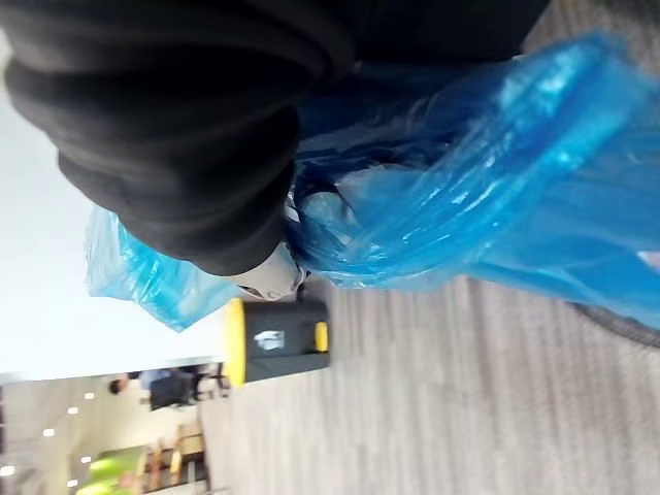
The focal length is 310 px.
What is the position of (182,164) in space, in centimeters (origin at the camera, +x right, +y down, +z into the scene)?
(-2.9, -1.9, 6.3)

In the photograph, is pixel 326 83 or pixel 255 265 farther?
pixel 255 265

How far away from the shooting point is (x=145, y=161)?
61mm

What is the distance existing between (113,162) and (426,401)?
3.088ft

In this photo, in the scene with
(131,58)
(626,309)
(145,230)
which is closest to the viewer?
(131,58)

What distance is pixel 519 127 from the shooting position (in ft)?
0.293

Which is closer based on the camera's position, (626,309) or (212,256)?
(212,256)

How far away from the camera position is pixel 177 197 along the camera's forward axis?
6.4 centimetres

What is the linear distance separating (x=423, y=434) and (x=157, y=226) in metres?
0.978

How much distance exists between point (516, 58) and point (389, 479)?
117.9cm

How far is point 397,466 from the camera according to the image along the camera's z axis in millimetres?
946

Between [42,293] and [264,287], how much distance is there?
5.167ft

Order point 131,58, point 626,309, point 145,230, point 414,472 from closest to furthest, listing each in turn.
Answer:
point 131,58
point 145,230
point 626,309
point 414,472

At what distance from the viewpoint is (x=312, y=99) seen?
0.086 m

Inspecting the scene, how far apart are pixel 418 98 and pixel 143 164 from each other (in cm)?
7.0

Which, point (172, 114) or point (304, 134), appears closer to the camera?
point (172, 114)

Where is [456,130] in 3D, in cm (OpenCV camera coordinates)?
(3.6, -3.5, 8.4)

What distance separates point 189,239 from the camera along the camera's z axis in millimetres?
74

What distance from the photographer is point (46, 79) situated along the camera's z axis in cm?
4.8

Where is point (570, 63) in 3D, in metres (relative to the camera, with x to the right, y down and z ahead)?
(0.065, -0.052, 0.081)

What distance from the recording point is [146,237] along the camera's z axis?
7.5cm

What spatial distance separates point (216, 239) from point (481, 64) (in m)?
0.085

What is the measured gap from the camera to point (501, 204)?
96mm
